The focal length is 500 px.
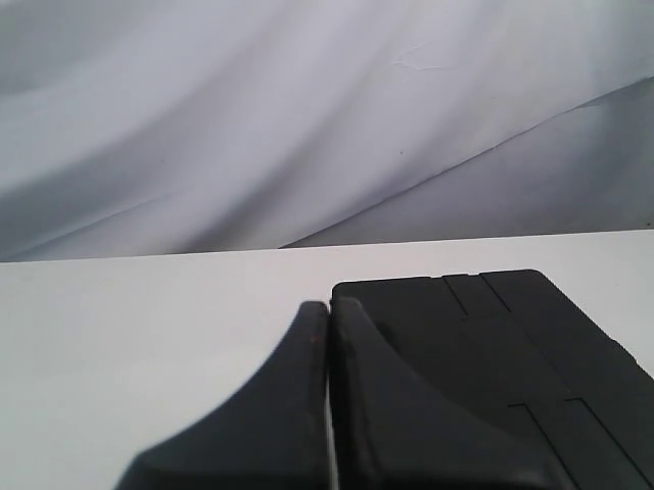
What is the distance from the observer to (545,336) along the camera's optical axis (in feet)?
1.364

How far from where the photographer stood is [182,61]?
0.860 meters

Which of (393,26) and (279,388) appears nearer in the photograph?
(279,388)

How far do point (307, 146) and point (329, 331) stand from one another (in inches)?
34.24

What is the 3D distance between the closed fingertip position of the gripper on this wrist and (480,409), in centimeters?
25.5

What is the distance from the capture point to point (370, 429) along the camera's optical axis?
64 mm

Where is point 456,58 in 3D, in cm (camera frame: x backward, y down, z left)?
(-91.7, -29.7, -23.8)

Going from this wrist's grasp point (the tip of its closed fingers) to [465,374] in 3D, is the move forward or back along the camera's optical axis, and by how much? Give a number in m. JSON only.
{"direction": "forward", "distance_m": 0.249}

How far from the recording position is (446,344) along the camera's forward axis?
40.3cm

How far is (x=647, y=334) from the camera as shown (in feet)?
1.674

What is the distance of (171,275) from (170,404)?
0.863ft

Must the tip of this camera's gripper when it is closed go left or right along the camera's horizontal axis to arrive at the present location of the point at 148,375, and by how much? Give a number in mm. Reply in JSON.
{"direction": "left", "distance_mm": 167}

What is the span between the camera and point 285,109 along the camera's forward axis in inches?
36.01

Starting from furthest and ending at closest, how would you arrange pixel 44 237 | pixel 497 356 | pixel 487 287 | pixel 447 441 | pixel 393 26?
pixel 44 237 → pixel 393 26 → pixel 487 287 → pixel 497 356 → pixel 447 441

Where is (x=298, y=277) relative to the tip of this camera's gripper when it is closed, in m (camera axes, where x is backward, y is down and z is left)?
(-0.532, 0.039, 0.036)

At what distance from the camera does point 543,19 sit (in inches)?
35.48

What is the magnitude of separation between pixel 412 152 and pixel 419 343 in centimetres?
64.2

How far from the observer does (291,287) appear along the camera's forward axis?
2.050ft

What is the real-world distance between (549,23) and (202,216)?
733mm

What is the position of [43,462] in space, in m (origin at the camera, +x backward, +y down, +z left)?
(-0.381, 0.181, 0.211)

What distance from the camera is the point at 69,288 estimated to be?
647 mm

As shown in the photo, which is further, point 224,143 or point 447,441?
point 224,143

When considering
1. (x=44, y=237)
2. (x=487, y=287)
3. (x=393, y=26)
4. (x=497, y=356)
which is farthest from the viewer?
(x=44, y=237)

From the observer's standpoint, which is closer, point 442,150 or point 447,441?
point 447,441

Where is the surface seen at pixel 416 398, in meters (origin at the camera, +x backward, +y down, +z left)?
(-0.074, 0.026, -0.013)

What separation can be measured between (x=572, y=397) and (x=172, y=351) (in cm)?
36.1

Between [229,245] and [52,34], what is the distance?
1.572ft
